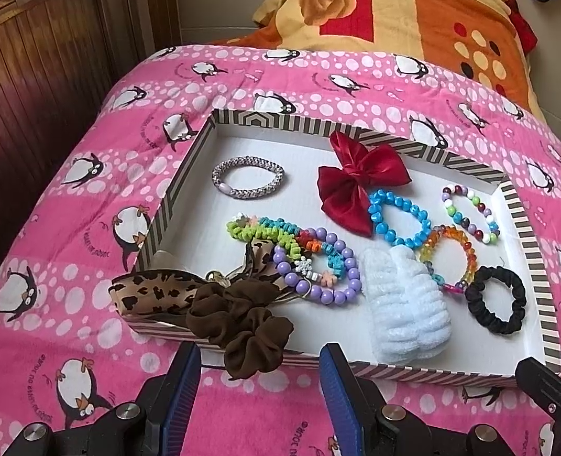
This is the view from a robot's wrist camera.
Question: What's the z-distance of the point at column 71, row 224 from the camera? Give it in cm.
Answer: Roughly 24.5 centimetres

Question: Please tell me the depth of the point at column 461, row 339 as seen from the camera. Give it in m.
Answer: Roughly 0.213 metres

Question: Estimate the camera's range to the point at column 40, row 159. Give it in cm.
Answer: Roughly 41.6 centimetres

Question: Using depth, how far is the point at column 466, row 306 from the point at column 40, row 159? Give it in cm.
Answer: Roughly 60.4 centimetres

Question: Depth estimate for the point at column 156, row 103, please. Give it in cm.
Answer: Roughly 35.2 centimetres

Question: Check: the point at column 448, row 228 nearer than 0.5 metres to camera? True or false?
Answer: True

